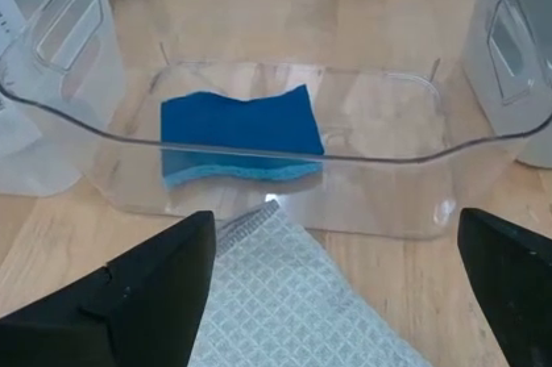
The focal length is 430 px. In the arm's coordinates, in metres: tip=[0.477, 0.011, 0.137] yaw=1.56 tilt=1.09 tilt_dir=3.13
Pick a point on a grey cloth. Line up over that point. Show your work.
Grey cloth: pixel (291, 308)
Where the gripper would land: (318, 360)
Gap right in the picture ~ -0.012 m
Gap up in the picture ~ 0.024 m
Picture right, in the arm's axes = (cos(yaw), sin(yaw)) = (cos(1.56), sin(1.56)) = (0.011, 1.000)
Picture up, in the arm's axes = (-sin(yaw), cos(yaw)) = (-1.000, 0.011)
Move = gap right * picture right + gap up * picture up = -0.012 * (0.011, 1.000) + 0.024 * (-1.000, 0.011) = (-0.024, -0.012) m
New position = tip + move = (0.477, 0.011) + (-0.024, -0.012) = (0.453, -0.001) m
Length of the move = sqrt((-0.024)**2 + (-0.012)**2) = 0.027 m
Already lined up (within 0.02 m)? 0.027 >= 0.02, so no
